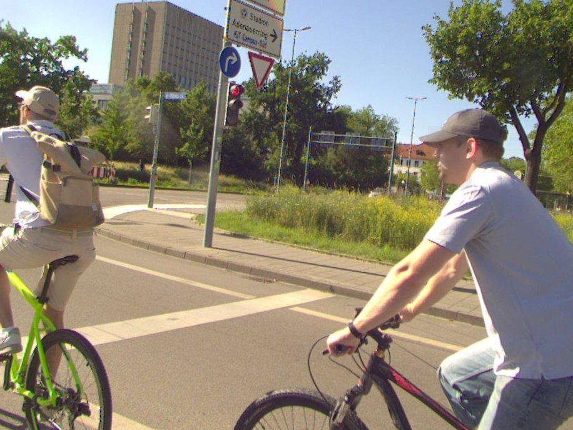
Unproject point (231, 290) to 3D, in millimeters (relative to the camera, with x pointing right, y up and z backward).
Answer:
(-799, -1030, -8844)

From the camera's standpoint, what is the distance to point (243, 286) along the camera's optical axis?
927 cm

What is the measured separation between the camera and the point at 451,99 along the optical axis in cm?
2833

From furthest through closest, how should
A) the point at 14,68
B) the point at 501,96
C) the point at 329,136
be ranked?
1. the point at 329,136
2. the point at 14,68
3. the point at 501,96

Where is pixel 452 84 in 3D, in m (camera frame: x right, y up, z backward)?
(7.05, 5.34, -26.14)

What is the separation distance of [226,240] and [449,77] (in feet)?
52.9

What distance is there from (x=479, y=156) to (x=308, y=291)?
24.9ft

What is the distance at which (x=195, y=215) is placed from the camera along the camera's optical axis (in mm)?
18326

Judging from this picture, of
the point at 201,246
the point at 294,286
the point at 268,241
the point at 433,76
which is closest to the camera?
the point at 294,286

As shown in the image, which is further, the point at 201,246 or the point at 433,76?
the point at 433,76

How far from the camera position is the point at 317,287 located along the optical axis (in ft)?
32.4

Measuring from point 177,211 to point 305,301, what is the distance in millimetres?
11009

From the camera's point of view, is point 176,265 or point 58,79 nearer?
point 176,265

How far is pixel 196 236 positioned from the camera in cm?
1387

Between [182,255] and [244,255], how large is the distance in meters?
1.15

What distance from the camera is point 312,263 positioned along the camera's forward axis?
11.7 m

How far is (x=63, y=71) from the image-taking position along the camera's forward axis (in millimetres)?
54010

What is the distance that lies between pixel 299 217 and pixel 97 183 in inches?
492

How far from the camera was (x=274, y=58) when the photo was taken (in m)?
12.7

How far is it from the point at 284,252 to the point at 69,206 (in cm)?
982

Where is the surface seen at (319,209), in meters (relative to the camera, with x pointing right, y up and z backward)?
(0.81, 0.12, -15.21)

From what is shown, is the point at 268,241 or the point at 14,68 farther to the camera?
the point at 14,68

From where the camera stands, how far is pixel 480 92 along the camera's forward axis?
2555cm
